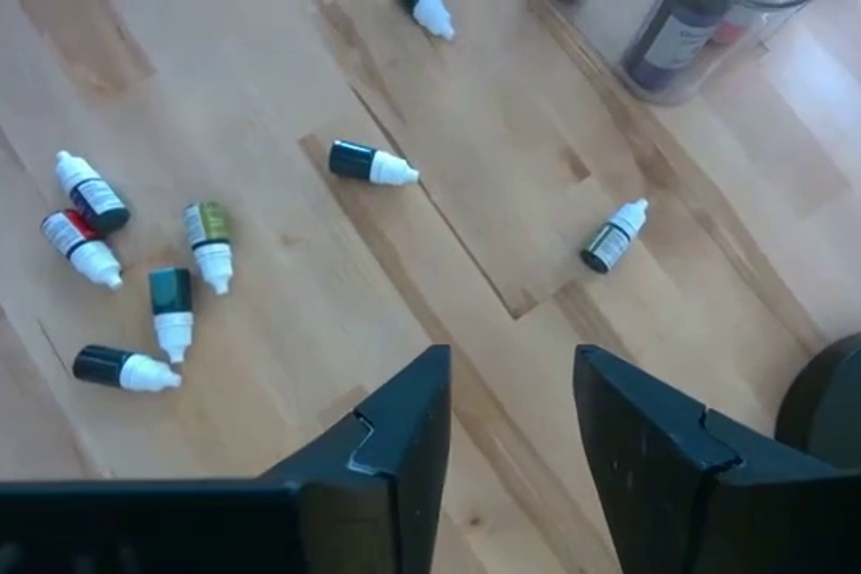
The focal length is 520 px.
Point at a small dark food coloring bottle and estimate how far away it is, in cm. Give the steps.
Position in the image: (114, 367)
Endpoints: (75, 360), (181, 381)
Size in the image = sqrt((181 - 75)^2 + (381 - 360)^2) = 108 px
True size ≈ 5.0 cm
Depth = focal length * true size / size in the image = 520 * 5.0 / 108 = 24.1 cm
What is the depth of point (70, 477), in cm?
26.4
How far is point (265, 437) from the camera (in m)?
0.270
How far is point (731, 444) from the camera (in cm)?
6.5
